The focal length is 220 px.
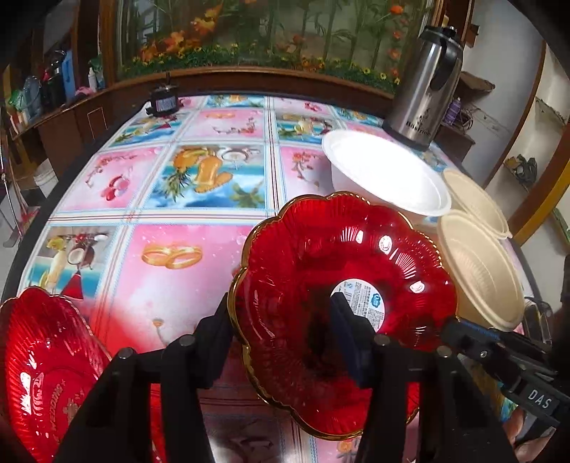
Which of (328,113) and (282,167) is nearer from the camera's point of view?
(282,167)

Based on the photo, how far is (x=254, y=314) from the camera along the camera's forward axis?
11.1 centimetres

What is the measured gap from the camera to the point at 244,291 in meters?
0.111

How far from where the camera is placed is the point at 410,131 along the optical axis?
37.8 cm

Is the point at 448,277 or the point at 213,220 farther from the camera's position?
the point at 213,220

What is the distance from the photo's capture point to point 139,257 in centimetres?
15.3

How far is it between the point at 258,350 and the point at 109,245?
0.165m

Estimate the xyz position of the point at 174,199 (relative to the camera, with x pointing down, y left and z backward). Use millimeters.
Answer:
(-40, 110, -197)

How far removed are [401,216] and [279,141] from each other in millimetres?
216

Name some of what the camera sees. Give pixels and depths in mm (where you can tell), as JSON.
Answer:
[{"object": "small dark jar", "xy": [164, 103], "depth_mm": 311}, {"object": "flowered tablecloth", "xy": [178, 199], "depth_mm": 199}, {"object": "red scalloped glass plate", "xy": [356, 256]}, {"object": "steel thermos", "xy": [424, 92], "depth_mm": 304}]

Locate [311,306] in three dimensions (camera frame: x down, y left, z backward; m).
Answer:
(0.043, -0.018, -0.138)

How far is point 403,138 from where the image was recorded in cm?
39.5

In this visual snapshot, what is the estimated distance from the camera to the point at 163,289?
0.466ft

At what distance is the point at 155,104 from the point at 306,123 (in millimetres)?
296

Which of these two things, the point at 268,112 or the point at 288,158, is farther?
the point at 268,112

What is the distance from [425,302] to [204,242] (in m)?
0.183

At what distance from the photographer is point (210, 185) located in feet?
0.713

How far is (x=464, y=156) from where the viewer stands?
3.777ft
